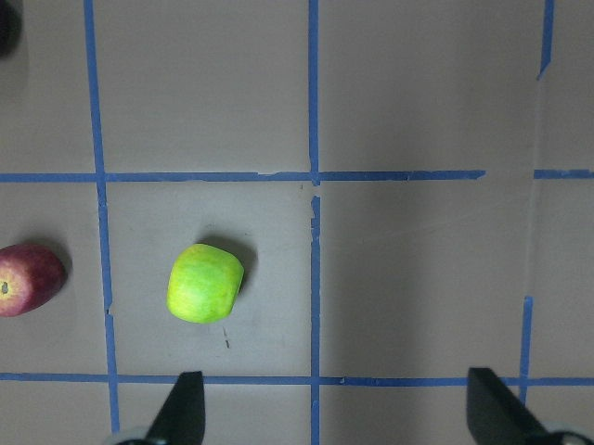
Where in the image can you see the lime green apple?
(x=204, y=282)
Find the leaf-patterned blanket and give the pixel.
leaf-patterned blanket not visible
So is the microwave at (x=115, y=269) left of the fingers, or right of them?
not in frame
